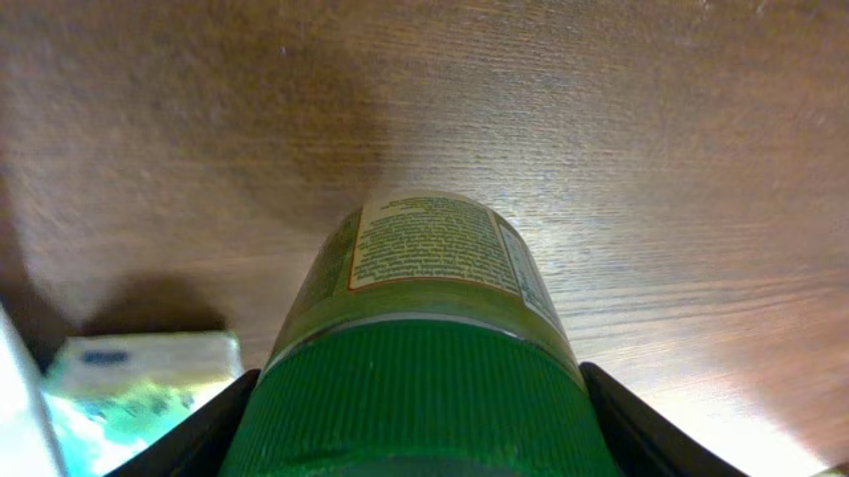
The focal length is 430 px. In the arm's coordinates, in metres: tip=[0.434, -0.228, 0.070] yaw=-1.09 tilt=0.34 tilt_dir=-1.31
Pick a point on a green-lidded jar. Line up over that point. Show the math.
Green-lidded jar: at (419, 384)
Spot straight below the gripper: (355, 231)
Gap right in the picture ≈ -0.008 m (measured in the arm's xy plane; from this camera angle, the point appears right of the landing spot)
Gap up in the picture ≈ 0.032 m (measured in the arm's xy plane; from this camera angle, the point appears below the landing spot)
Picture right, in the arm's axes = (cos(yaw), sin(yaw)) = (cos(-1.09), sin(-1.09)) = (0.462, -0.887)
Picture up, in the arm's axes = (-sin(yaw), cos(yaw)) = (0.887, 0.462)
Move = gap right · picture right + gap up · picture up = -0.008 · (0.462, -0.887) + 0.032 · (0.887, 0.462) = (0.025, 0.022) m
New position = tip + move = (0.434, -0.228) + (0.025, 0.022) = (0.459, -0.206) m
Distance to move = √(0.025² + 0.022²) = 0.033 m
Already lined up (within 0.02 m)? 0.033 ≥ 0.02, so no
